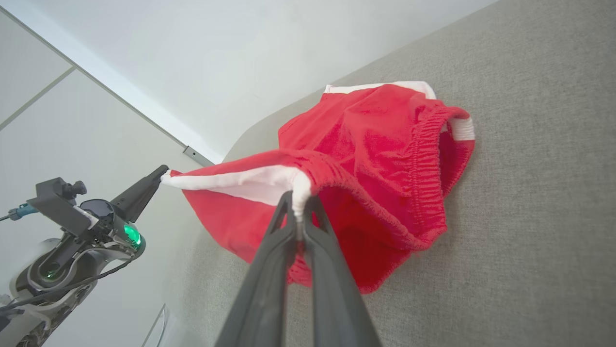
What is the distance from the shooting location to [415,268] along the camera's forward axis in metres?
0.16

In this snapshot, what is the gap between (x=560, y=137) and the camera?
0.15m

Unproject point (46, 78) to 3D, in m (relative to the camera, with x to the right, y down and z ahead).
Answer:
(-0.949, -0.345, 0.832)

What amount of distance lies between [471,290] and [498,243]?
33mm

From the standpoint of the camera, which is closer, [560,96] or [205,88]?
[560,96]

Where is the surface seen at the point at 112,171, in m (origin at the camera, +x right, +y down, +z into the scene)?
(-0.775, -0.010, 0.924)

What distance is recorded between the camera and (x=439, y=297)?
14.2cm

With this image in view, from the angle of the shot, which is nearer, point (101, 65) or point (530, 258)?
point (530, 258)

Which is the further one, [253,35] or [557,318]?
[253,35]

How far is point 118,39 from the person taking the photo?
836mm

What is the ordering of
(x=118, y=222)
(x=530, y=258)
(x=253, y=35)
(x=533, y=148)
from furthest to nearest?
(x=253, y=35) > (x=118, y=222) > (x=533, y=148) > (x=530, y=258)

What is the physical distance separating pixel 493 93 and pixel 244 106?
0.77 meters

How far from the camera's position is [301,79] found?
2.244 feet

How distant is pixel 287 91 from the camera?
0.74 m

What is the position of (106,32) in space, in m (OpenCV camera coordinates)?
(-0.704, -0.494, 0.830)

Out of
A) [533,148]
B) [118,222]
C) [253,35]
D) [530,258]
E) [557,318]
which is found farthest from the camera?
[253,35]

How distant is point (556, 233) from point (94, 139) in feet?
4.11

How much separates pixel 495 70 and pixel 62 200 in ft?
1.47

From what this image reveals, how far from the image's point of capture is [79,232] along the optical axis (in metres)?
0.24

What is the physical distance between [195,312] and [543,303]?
1.235 feet

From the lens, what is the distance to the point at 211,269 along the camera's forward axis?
362 millimetres

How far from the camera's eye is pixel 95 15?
76.6 centimetres

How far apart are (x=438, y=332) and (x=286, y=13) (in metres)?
0.65
